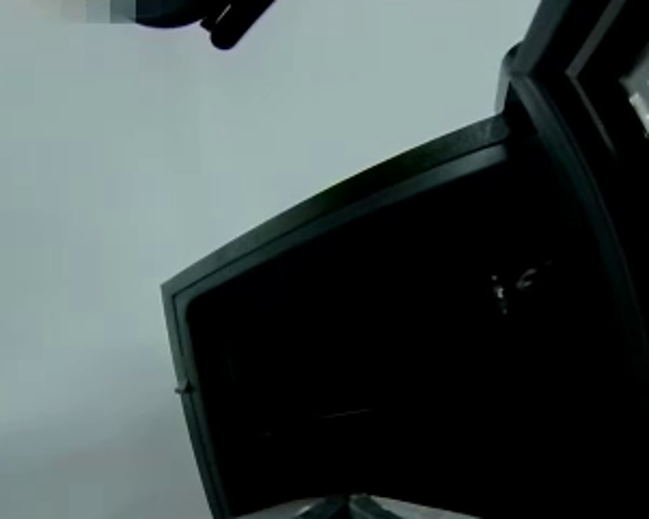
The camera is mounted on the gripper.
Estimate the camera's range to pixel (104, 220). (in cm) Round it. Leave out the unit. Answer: 64
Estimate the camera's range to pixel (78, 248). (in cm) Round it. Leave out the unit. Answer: 58
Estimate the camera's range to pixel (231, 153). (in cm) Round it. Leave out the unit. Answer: 77
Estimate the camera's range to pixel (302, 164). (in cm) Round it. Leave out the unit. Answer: 67
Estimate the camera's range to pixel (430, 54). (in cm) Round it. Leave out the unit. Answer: 59
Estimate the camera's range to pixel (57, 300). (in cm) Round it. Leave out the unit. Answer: 51
